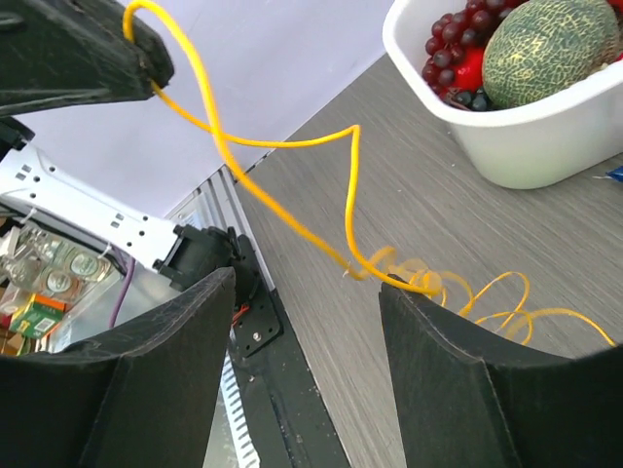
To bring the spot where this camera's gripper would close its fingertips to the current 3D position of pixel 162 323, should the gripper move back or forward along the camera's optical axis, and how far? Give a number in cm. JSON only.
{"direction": "back", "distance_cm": 5.8}

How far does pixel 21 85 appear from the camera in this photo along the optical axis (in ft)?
0.386

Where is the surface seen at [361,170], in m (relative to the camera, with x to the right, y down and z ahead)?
(0.071, -0.093, 0.560)

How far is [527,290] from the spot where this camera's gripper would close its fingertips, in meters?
0.301

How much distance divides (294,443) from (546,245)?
0.335 m

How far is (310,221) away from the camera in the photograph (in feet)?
1.855

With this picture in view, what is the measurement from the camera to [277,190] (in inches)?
25.25

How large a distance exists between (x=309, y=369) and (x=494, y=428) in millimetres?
412

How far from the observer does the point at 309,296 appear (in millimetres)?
501

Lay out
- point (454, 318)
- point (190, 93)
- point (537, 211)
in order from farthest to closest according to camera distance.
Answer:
point (190, 93)
point (537, 211)
point (454, 318)

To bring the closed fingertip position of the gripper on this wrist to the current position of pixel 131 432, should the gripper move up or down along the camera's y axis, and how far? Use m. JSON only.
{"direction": "down", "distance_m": 0.018}

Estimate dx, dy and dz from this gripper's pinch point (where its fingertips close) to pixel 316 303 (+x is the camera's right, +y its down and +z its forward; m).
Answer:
(0.008, 0.072, 0.340)

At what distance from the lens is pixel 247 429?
0.453 metres

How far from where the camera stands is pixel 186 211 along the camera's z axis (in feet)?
2.517

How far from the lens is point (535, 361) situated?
0.205ft

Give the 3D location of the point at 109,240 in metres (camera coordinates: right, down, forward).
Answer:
(-0.230, 0.008, 0.427)

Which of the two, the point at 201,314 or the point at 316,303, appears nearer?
the point at 201,314

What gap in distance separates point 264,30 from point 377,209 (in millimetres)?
370

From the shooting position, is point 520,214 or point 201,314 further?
point 520,214

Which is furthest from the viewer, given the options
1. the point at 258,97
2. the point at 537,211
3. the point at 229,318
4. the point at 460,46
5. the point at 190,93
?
the point at 258,97

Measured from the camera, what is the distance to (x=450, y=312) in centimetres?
10.0

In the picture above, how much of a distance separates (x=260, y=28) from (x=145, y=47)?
1.958ft

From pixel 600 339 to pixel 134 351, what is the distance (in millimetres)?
373

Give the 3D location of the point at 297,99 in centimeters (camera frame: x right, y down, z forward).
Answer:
(-3.0, -25.7, 73.2)

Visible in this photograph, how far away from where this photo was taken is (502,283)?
1.240 feet

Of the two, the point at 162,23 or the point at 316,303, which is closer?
the point at 316,303

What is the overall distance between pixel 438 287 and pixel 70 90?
1.212 ft
